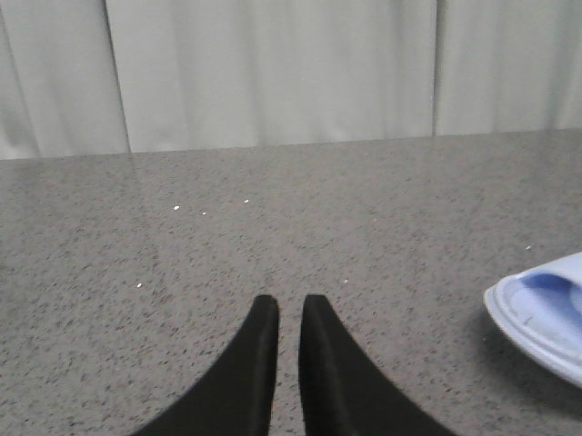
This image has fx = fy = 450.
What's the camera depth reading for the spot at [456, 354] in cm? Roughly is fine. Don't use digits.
Twenty-seven centimetres.
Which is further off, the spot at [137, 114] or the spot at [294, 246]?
The spot at [137, 114].
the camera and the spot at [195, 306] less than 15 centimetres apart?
Nope.
